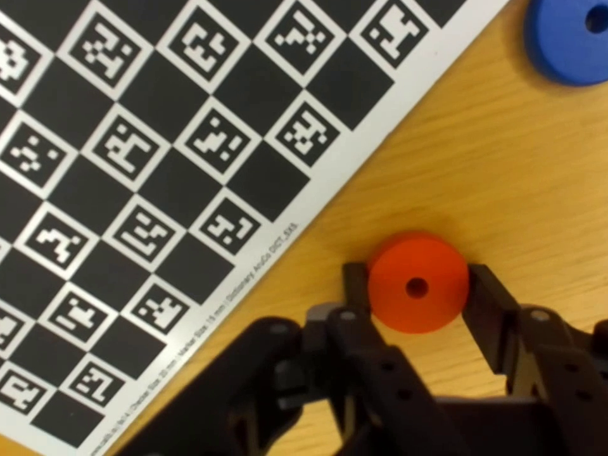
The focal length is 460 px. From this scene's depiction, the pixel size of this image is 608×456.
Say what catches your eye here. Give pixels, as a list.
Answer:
- orange ring (418,263)

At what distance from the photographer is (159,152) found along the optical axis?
5.84 inches

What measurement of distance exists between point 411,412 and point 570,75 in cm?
11.5

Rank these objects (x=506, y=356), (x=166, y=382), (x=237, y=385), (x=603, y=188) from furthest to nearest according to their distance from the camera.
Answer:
(x=166, y=382), (x=603, y=188), (x=506, y=356), (x=237, y=385)

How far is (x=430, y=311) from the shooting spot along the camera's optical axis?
0.531 feet

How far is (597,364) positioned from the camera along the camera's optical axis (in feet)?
0.363

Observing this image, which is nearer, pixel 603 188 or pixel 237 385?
pixel 237 385

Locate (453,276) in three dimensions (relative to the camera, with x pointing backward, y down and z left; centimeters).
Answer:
(-15.8, 1.7, -5.2)

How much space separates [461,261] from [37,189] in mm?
140

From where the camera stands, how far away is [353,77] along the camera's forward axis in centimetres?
14.1

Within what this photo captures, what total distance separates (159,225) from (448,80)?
106 millimetres

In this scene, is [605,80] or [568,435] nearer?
[568,435]

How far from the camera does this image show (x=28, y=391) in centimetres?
17.7

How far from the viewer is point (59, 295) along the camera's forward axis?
16.4 cm

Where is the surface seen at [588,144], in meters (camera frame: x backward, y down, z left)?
(-0.152, -0.028, -0.096)

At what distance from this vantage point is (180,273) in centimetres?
16.2

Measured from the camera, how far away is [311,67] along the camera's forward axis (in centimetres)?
14.0

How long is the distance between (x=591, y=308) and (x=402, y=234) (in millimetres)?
80
